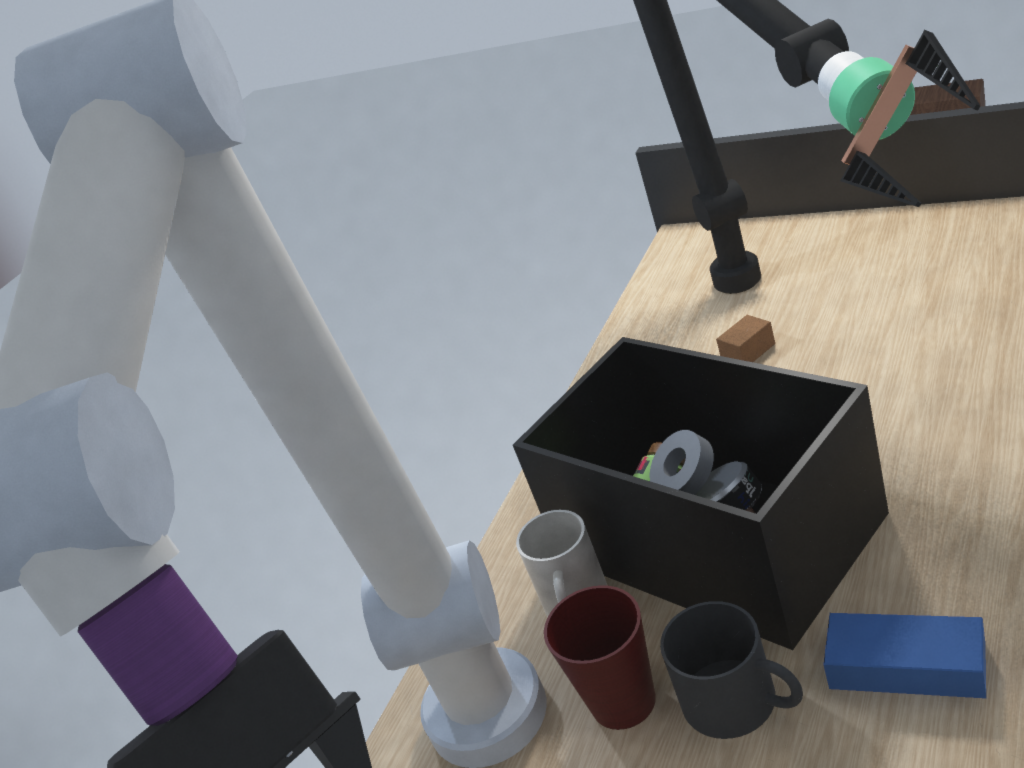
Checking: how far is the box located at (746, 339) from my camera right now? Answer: 138.7 cm
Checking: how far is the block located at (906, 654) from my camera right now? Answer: 93.7 cm
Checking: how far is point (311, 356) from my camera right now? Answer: 76.6 cm
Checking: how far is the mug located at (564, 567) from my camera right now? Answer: 107.4 cm
